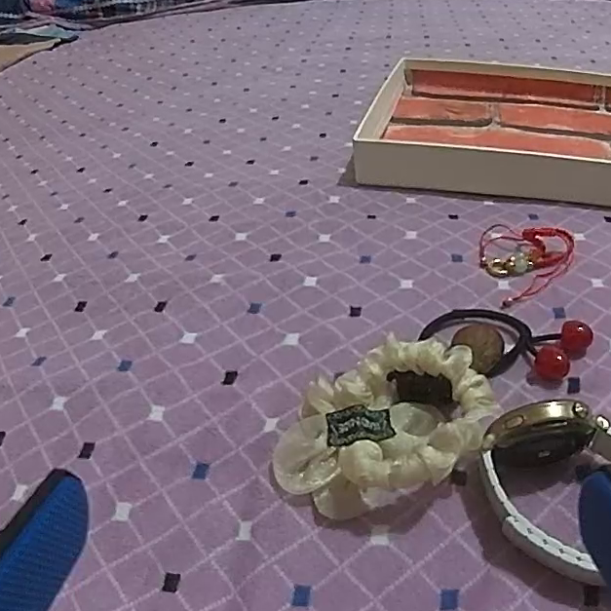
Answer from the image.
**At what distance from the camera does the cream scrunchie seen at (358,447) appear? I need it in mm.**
~211 millimeters

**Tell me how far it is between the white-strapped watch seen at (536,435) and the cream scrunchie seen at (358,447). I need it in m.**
~0.066 meters

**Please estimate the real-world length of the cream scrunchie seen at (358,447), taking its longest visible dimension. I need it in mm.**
~89 millimeters

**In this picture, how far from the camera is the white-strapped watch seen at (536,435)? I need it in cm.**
~20.6 centimeters

